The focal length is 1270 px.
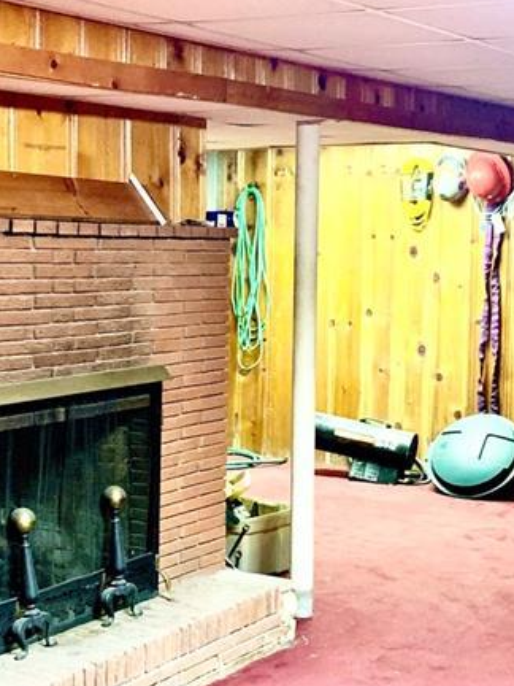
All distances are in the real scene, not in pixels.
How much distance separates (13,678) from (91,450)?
920 mm

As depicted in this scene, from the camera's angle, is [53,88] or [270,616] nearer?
[53,88]

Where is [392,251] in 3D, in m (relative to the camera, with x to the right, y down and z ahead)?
(0.91, -0.61, 8.53)

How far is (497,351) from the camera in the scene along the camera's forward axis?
8056mm

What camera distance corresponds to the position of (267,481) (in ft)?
27.1

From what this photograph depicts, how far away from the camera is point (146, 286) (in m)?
4.67

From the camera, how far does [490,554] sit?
20.8 ft

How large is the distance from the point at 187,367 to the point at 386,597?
1.46m

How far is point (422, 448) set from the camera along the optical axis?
27.8ft

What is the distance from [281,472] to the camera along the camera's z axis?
8584 mm

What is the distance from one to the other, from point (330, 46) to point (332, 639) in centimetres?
227

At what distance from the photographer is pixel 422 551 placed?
640cm

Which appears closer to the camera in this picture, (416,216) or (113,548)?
(113,548)

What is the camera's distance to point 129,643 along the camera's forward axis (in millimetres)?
4204

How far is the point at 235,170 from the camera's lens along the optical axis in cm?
920

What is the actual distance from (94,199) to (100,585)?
135cm

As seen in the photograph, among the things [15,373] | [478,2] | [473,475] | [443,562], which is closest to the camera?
[478,2]

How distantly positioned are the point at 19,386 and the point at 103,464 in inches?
23.8

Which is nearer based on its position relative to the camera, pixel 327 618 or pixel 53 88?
pixel 53 88

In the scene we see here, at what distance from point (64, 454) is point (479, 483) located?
390cm

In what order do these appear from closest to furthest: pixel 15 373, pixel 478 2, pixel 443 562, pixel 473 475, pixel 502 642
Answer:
pixel 478 2 < pixel 15 373 < pixel 502 642 < pixel 443 562 < pixel 473 475

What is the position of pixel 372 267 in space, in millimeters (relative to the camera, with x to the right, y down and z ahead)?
(783, -513, 8628)

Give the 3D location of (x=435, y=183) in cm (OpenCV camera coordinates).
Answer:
(118, -105, 835)
